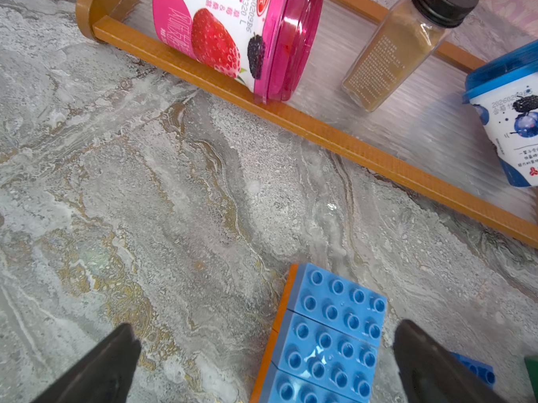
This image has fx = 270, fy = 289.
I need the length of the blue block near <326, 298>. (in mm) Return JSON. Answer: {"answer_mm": 66}
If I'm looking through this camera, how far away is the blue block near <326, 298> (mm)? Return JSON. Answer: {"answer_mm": 180}
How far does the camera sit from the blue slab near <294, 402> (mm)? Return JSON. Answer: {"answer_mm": 158}
